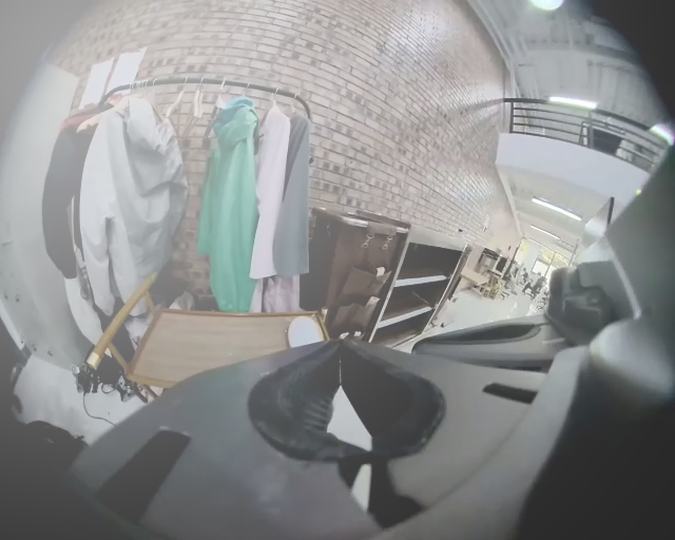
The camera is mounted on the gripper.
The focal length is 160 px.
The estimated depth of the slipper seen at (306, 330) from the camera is 20.3 in.
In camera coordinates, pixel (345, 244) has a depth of 23.2 in.
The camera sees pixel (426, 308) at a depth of 47.2 in.
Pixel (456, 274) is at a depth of 47.6 in.
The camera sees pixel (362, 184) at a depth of 38.7 in.
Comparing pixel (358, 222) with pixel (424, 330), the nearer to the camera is pixel (358, 222).
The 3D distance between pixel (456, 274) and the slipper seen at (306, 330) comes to 52.4 in.
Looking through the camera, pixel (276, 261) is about 19.8 in away.
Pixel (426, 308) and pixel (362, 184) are 42.6 in apart.
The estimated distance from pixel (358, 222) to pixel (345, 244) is 3.7 in.
